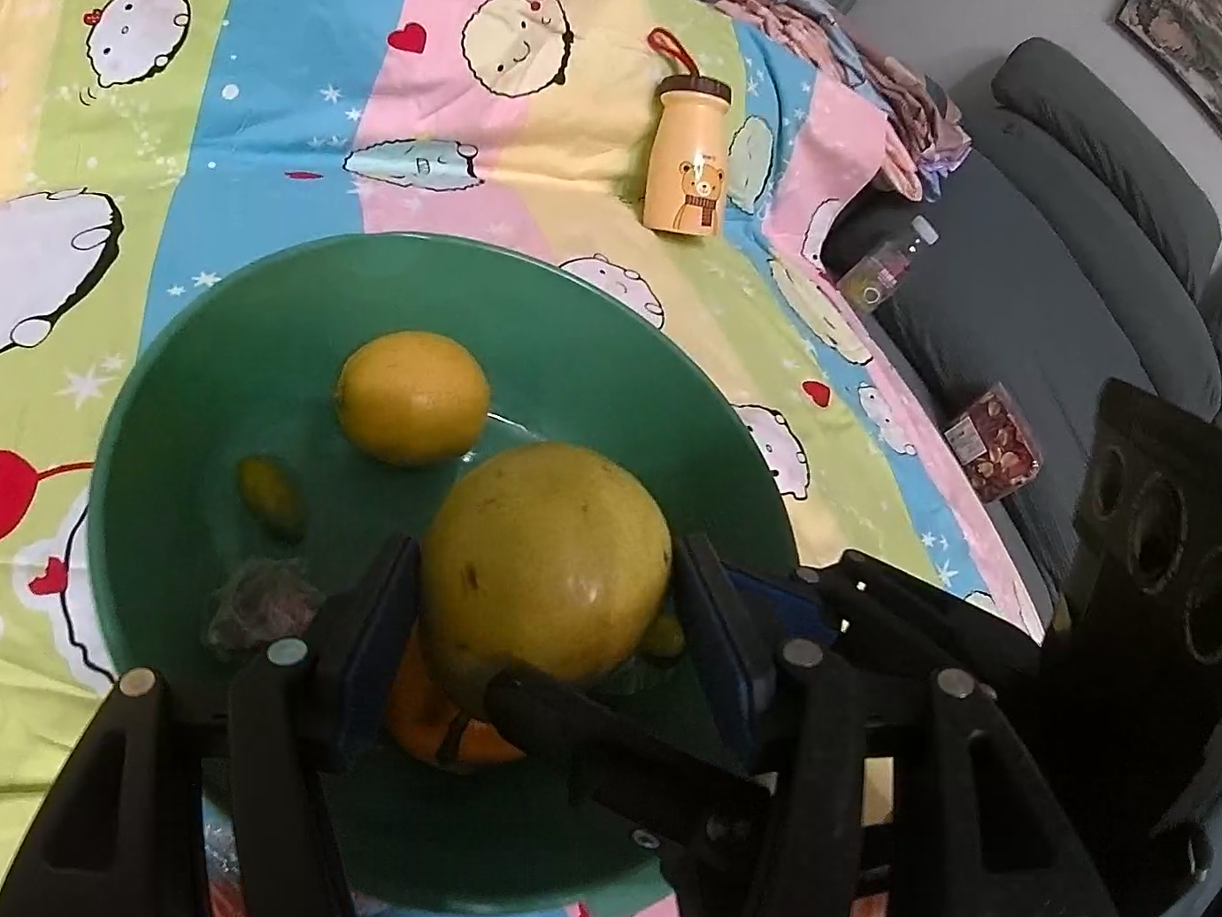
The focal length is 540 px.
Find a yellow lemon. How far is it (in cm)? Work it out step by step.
Pixel: (411, 398)
Opposite edges: (335, 399), (490, 399)
Apparent span = 490 - 335 = 155 px
Physical span ≈ 5.8 cm
Depth = focal length * physical span / apparent span = 540 * 5.8 / 155 = 20.2 cm
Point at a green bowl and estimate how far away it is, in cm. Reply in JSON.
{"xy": [200, 345], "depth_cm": 13.1}
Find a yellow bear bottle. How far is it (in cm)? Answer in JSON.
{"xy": [686, 158], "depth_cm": 39.9}
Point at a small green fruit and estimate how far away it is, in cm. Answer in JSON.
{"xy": [271, 486], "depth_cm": 17.1}
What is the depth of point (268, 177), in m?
0.295
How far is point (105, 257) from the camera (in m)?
0.200
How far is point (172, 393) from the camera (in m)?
0.122
